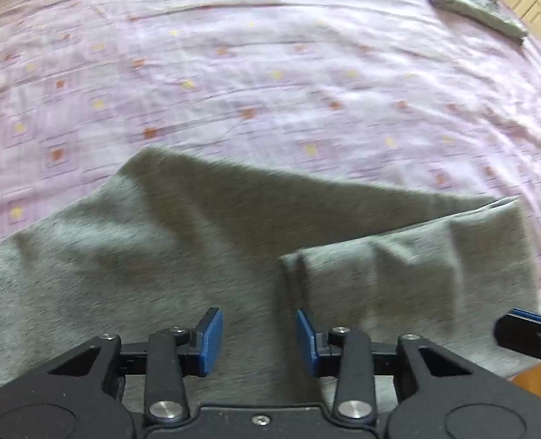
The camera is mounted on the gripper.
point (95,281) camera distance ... 17.3cm
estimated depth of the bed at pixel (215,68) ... 27.1cm
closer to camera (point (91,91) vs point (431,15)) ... point (91,91)
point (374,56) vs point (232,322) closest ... point (232,322)
